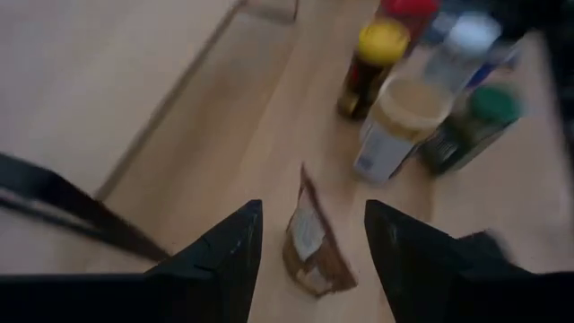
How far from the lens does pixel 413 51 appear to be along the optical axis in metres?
0.442

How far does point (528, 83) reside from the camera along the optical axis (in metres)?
0.428

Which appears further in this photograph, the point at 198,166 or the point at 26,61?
the point at 198,166

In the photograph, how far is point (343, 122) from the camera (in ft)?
1.192

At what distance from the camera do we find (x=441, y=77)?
1.104 ft

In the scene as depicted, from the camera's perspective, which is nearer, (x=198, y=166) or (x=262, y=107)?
(x=198, y=166)

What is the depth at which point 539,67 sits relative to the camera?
45.0 centimetres

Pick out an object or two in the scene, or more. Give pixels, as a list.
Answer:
- upright brown spice packet [311,242]

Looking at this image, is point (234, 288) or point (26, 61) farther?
point (26, 61)

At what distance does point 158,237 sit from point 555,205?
43.2 cm

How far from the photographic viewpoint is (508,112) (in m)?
0.245

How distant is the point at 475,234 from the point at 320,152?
17.3cm

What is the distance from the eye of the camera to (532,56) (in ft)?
1.520

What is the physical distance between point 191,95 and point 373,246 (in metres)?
0.328

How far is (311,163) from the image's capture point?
0.330 m

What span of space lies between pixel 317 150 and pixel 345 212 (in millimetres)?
80

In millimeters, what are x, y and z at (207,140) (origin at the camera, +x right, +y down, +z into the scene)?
(-94, -27, 334)

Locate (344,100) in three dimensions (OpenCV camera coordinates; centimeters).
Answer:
(6.7, -7.6, 35.1)
